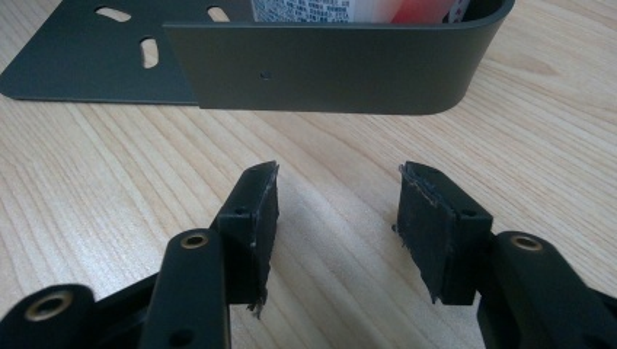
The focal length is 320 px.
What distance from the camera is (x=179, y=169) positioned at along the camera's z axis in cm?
12.4

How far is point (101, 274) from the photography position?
0.10 m

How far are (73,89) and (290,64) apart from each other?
107 mm

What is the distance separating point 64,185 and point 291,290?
97 millimetres

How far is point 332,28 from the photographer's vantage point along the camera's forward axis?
102 millimetres

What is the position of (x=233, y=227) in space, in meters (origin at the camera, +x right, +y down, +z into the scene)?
(-0.016, 0.012, 0.069)

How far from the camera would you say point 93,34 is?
0.549 feet

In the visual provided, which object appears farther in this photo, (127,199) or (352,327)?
(127,199)

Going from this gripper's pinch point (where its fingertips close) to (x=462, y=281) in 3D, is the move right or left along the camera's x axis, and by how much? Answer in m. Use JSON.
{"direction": "right", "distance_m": 0.023}

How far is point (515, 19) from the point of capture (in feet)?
0.54

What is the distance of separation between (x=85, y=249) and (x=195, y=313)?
0.271ft

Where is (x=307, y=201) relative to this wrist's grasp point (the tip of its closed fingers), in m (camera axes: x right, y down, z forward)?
(-0.009, 0.003, 0.003)

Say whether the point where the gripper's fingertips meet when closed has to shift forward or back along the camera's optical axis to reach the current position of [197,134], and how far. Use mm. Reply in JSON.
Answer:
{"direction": "forward", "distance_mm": 20}

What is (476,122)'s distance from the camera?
13.1 centimetres

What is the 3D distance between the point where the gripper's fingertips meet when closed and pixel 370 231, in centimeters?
1.9

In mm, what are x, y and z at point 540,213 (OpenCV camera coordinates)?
(81, 14, 110)

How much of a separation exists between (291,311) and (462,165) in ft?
0.27

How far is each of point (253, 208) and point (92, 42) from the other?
0.512 feet

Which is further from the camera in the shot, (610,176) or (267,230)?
(610,176)

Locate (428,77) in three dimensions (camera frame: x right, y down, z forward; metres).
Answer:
(0.045, -0.036, 0.118)

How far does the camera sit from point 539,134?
12.7cm

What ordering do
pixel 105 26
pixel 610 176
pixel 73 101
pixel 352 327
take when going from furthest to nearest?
1. pixel 105 26
2. pixel 73 101
3. pixel 610 176
4. pixel 352 327

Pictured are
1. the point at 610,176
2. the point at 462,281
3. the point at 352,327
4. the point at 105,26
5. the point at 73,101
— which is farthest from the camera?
the point at 105,26

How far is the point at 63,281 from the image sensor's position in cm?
10.3

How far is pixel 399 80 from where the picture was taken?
11.9cm

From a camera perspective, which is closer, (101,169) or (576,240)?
(576,240)

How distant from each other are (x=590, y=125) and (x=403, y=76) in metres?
0.08
